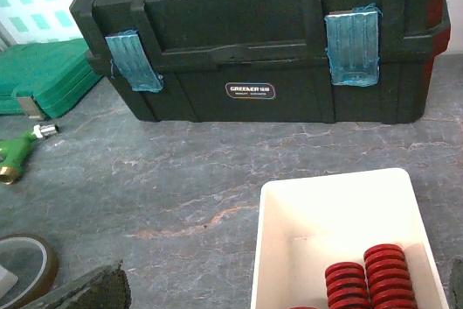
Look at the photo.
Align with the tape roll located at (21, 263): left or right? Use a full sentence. The tape roll located at (21, 263) is positioned to the gripper's left.
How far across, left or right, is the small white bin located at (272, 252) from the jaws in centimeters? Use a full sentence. Laterally, the small white bin located at (272, 252) lies away from the gripper tips by 0.6 centimetres to the left.
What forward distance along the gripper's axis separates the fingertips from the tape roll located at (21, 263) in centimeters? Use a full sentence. The forward offset of the tape roll located at (21, 263) from the gripper's fingertips along the gripper's pointing direction is 19.1 centimetres.
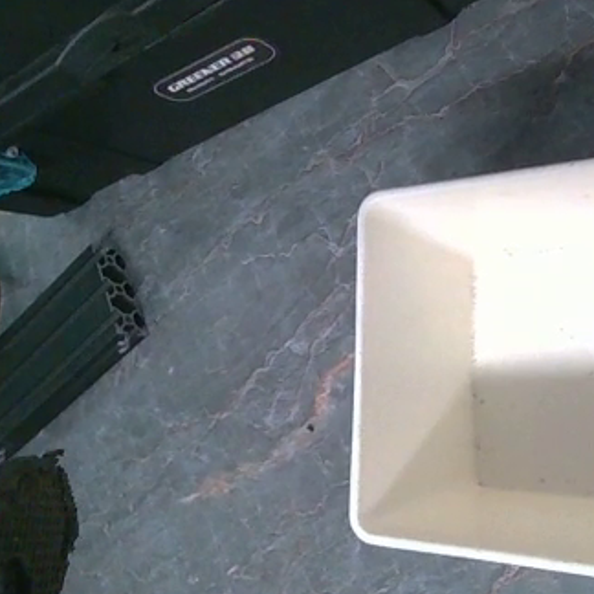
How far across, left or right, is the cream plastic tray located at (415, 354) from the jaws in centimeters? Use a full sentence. Laterally, the cream plastic tray located at (415, 354) lies away from the gripper tips by 0.8 centimetres to the right.
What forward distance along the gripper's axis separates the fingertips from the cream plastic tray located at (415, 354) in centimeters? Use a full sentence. The forward offset of the cream plastic tray located at (415, 354) from the gripper's fingertips along the gripper's pointing direction is 12.9 centimetres.
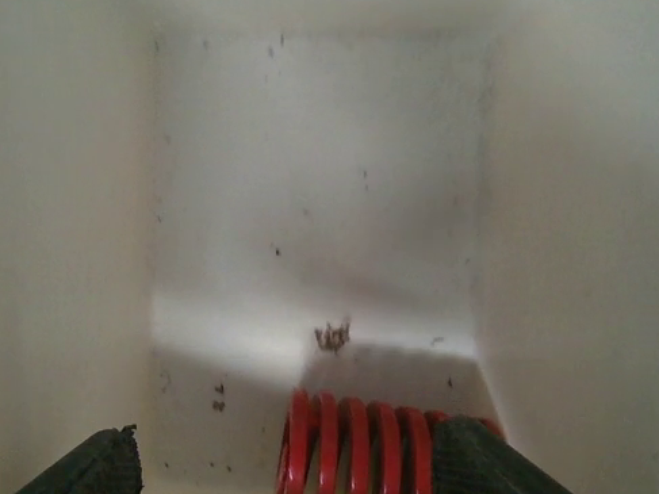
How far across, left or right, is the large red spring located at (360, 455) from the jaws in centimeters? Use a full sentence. Laterally, the large red spring located at (360, 455) lies away from the gripper tips by 2.1 centimetres to the right.
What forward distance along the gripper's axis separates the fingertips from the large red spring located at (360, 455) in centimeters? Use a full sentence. The forward offset of the large red spring located at (360, 455) from the gripper's fingertips along the gripper's pointing direction is 2.1 centimetres.
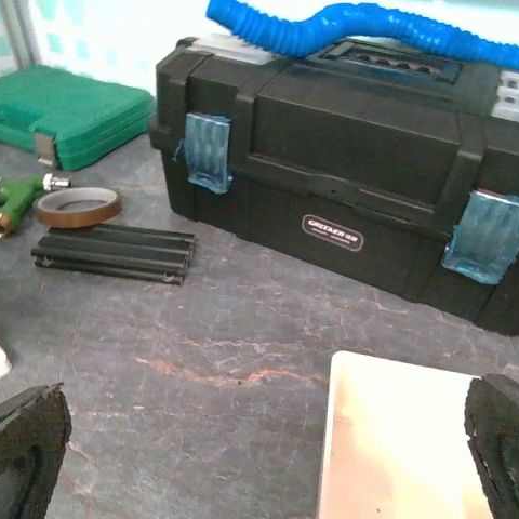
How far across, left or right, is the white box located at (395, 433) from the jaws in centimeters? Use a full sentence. Laterally, the white box located at (395, 433) lies away from the gripper tips by 10.1 centimetres to the right.
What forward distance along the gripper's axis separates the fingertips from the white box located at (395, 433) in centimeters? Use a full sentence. The forward offset of the white box located at (395, 433) from the gripper's fingertips along the gripper's pointing direction is 14.4 centimetres.
